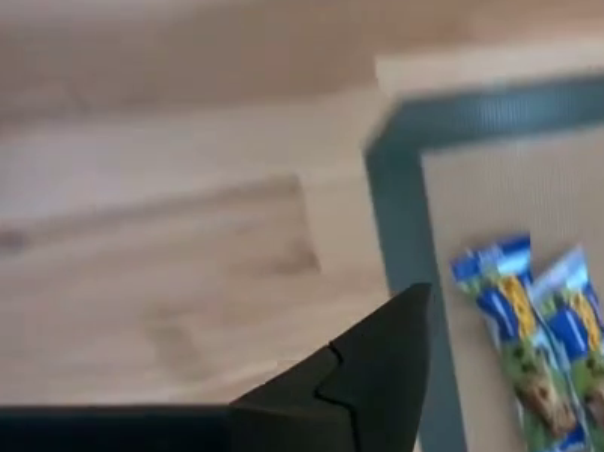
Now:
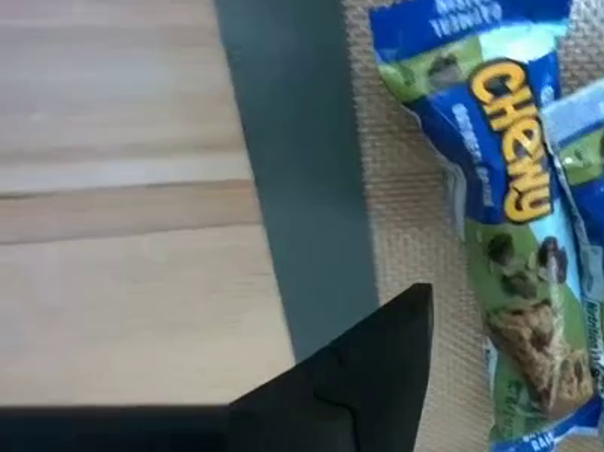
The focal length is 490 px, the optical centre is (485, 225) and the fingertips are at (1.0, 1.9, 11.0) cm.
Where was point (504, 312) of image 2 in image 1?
[523, 381]
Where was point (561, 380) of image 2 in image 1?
[557, 413]
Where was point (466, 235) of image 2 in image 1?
[501, 349]
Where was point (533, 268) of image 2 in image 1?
[534, 358]
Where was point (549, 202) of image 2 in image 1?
[536, 327]
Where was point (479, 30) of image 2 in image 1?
[497, 265]
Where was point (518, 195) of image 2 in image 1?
[523, 327]
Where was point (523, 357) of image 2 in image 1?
[536, 403]
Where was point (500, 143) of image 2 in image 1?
[512, 307]
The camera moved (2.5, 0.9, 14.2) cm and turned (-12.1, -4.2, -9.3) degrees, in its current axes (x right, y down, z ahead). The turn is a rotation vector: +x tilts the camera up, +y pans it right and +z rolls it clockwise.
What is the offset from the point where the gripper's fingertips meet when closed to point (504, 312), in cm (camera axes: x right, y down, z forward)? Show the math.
Same point in image 1: (523, 381)
Lens distortion: small
With the camera's turn undone = (523, 381) rotated by (12.1, 4.2, 9.3) degrees = (540, 280)
Parallax in x = 540 - 504 = 36 px
Pixels from centre = 540 - 485 = 55 px
Depth = (focal length · move right - pixels from centre · move ahead) / parallax = (490 · 2.5 - 55 · 14.2) / 36 = (1225 - 781) / 36 = 444 / 36 = 12.3 cm
Right of the camera = (x - centre x) · depth / focal length = (504 - 485) · 12.3 / 490 = 0.5 cm
Down from the camera = (y - centre y) · depth / focal length = (312 - 225) · 12.3 / 490 = 2.2 cm
Offset = (right, down, depth) - fingertips = (0.5, 2.2, 12.3) - (1.0, 1.9, 11.0) = (-0.5, 0.3, 1.3) cm
If I closed now, would that point be between the fingertips? maybe
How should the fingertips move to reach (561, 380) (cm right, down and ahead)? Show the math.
Same point in image 1: (557, 413)
Lens distortion: small
With the camera's turn undone = (557, 413) rotated by (12.1, 4.2, 9.3) degrees = (567, 315)
Parallax in y = 315 - 380 = -65 px
Pixels from centre = 315 - 225 = 90 px
Depth = (focal length · move down - pixels from centre · move ahead) / parallax = (490 · 0.9 - 90 · 14.2) / (-65) = (441 - 1278) / (-65) = -837 / (-65) = 12.9 cm
Right of the camera = (x - centre x) · depth / focal length = (561 - 485) · 12.9 / 490 = 2.0 cm
Down from the camera = (y - centre y) · depth / focal length = (380 - 225) · 12.9 / 490 = 4.1 cm
Offset = (right, down, depth) - fingertips = (2.0, 4.1, 12.9) - (1.0, 1.9, 11.0) = (1.0, 2.2, 1.9) cm
If I closed now, would that point be between the fingertips? no
